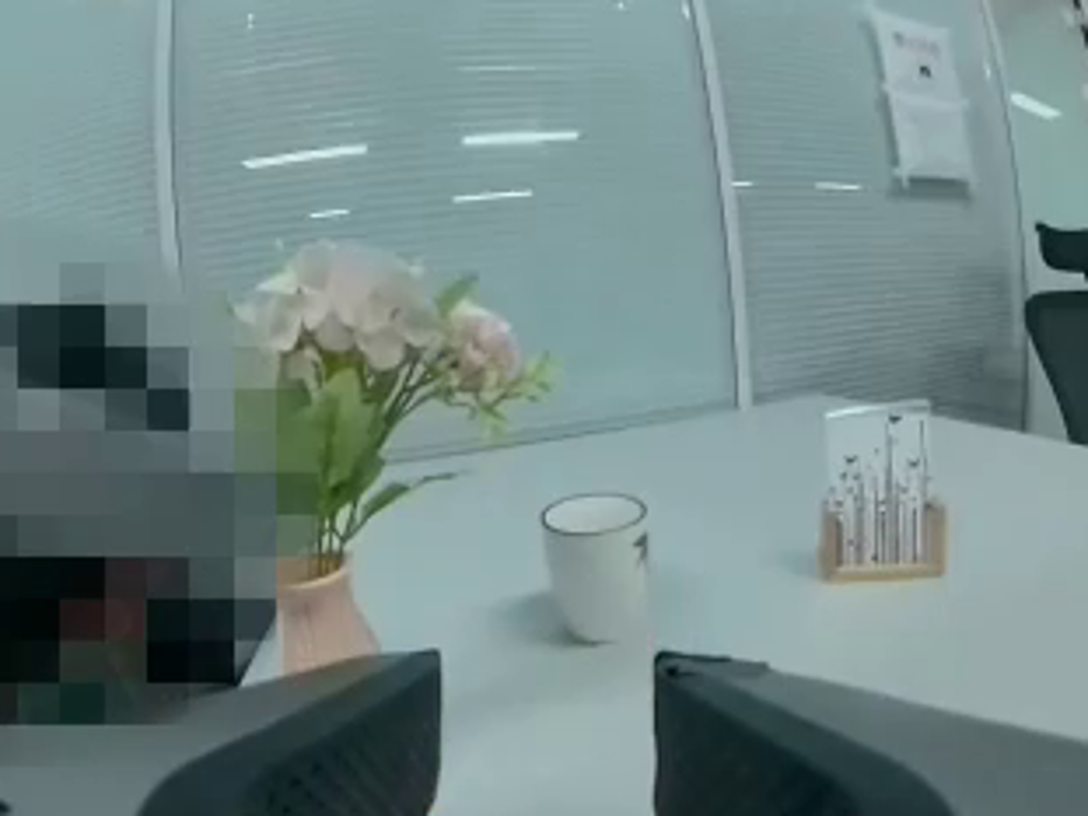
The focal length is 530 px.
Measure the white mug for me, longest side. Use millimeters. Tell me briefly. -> Best guess, 112 millimeters.
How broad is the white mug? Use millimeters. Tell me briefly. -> 67 millimeters or so.
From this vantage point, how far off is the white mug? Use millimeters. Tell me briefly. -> The white mug sits about 351 millimeters away.
